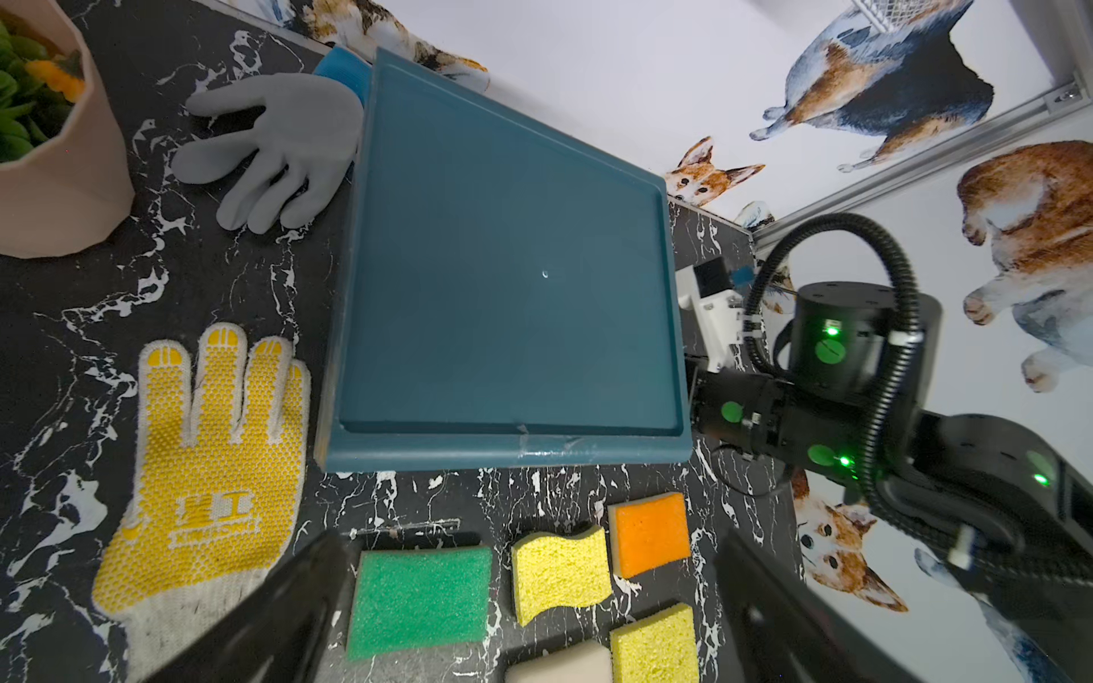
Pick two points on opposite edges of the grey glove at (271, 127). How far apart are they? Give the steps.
Actual span: about 14.3 cm
Opposite edges: (248, 225), (284, 73)
Span in the image = sqrt((284 - 248)^2 + (225 - 73)^2) = 156 px
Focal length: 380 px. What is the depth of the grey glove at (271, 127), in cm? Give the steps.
Depth = focal length * actual span / span in the image = 380 * 14.3 / 156 = 34.8 cm
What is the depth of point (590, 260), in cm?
22.1
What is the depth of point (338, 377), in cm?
14.3
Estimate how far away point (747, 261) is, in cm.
73.8
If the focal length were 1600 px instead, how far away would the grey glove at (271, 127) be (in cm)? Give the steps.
Depth = focal length * actual span / span in the image = 1600 * 14.3 / 156 = 146.7 cm
